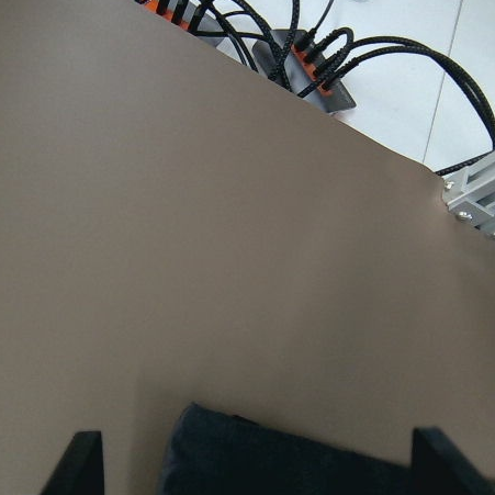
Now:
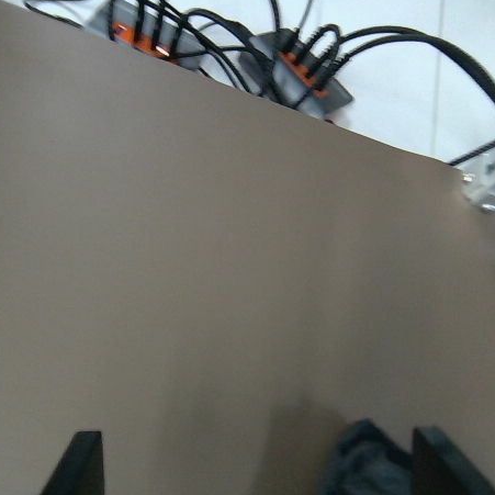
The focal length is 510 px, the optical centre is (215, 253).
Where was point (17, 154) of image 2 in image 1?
[120, 195]
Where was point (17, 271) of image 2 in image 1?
[131, 296]
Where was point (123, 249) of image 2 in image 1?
[217, 271]
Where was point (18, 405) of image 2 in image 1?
[146, 413]
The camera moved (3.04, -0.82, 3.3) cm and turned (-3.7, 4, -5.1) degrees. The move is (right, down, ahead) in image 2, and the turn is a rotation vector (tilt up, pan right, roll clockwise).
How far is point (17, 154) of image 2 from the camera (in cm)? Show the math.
Same point in image 1: (120, 195)
Lens distortion: small
Corrected for the turn = (120, 195) rotated by (3.7, -4, 5.1) degrees = (89, 150)
Disparity in x = 89 − 17 = 72 px
Pixels from centre = 89 − 215 = -126 px
Depth = (focal length × move right − pixels from centre × move ahead) ÷ disparity = (510 × 3.04 − (-126) × 3.3) ÷ 72 = (1550.4 − (-415.8)) ÷ 72 = 1966.2 ÷ 72 = 27.3 cm
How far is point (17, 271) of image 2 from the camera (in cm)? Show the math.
Same point in image 1: (131, 296)
Lens distortion: small
Corrected for the turn = (131, 296) rotated by (3.7, -4, 5.1) degrees = (92, 254)
Disparity in x = 92 − 17 = 75 px
Pixels from centre = 92 − 215 = -123 px
Depth = (focal length × move right − pixels from centre × move ahead) ÷ disparity = (510 × 3.04 − (-123) × 3.3) ÷ 75 = (1550.4 − (-405.9)) ÷ 75 = 1956.3 ÷ 75 = 26.1 cm
